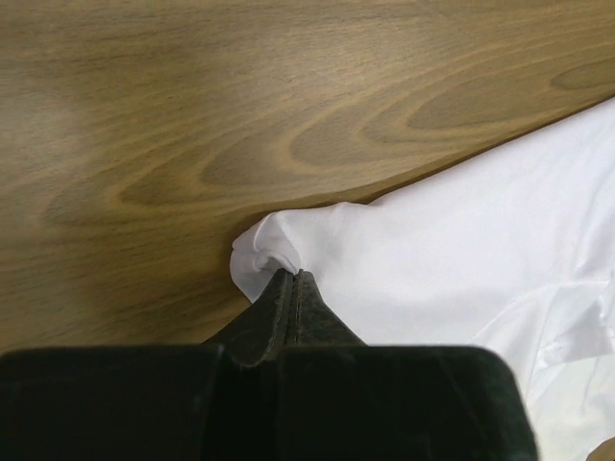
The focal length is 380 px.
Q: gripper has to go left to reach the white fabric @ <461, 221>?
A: no
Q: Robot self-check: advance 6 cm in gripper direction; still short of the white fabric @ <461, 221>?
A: no
